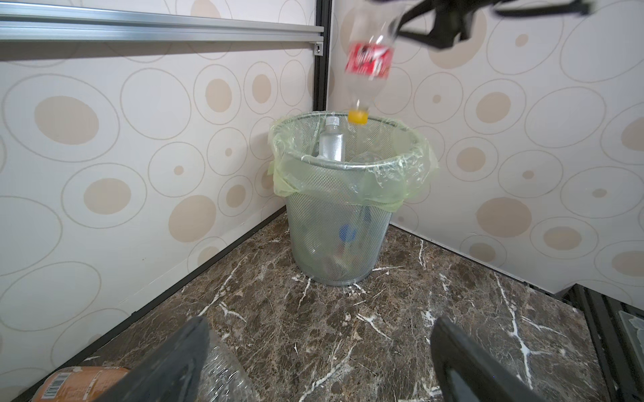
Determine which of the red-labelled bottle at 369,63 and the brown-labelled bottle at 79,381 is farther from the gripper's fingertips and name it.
brown-labelled bottle
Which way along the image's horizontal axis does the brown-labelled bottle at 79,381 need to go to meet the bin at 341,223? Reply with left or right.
right
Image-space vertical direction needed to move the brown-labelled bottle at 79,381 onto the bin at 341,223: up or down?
up
